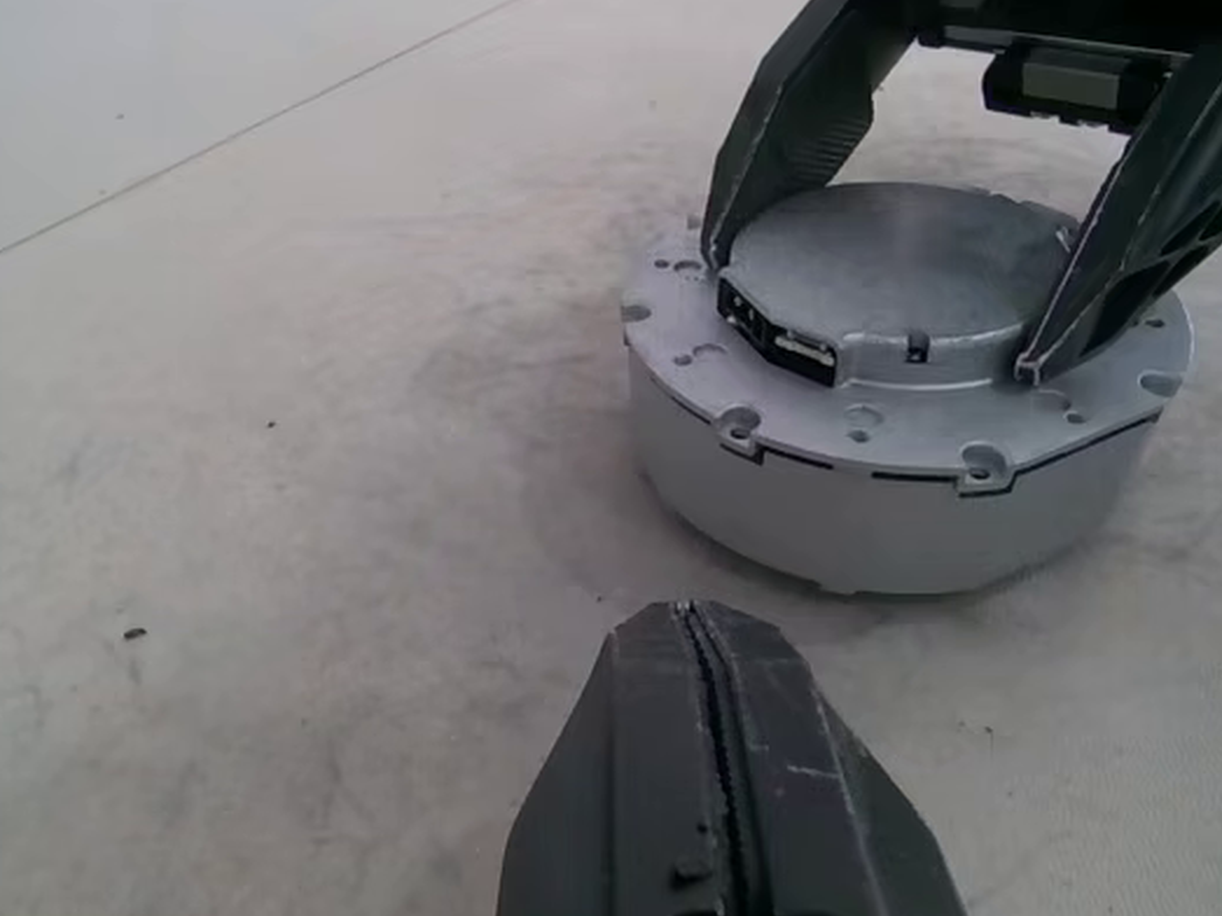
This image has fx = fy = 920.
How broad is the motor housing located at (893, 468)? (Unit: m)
0.082 metres

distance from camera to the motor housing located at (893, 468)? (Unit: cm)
12.3 centimetres

